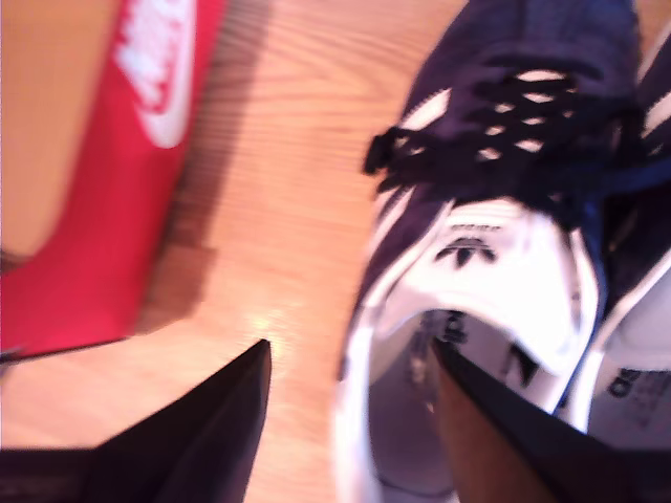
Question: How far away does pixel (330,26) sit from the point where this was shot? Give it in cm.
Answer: 26.9 cm

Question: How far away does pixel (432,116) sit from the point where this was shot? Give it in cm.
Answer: 17.9 cm

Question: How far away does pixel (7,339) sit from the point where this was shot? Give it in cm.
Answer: 18.6 cm

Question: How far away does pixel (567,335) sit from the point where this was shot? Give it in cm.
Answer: 14.3 cm

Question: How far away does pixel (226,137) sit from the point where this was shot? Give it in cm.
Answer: 27.3 cm

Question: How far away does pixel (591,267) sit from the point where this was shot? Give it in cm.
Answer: 14.5 cm

